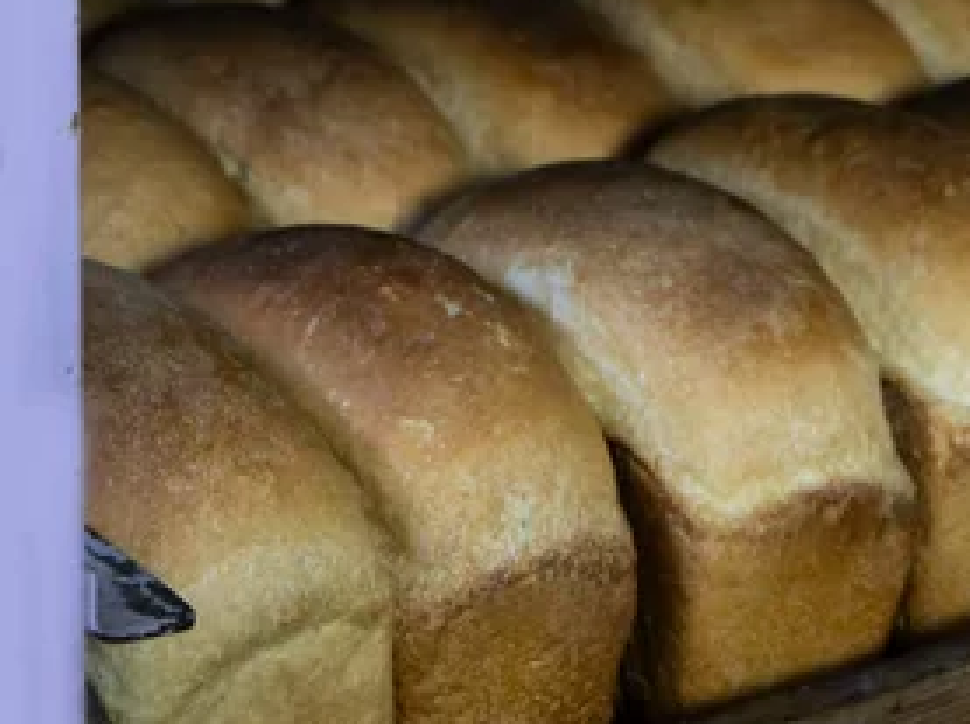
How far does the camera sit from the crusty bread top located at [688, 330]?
about 134 cm
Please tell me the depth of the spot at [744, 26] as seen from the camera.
about 156 cm
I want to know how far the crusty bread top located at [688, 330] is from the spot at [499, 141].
about 17 cm
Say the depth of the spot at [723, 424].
about 132 cm
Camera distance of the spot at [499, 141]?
about 148 cm
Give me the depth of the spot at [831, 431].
about 134 cm
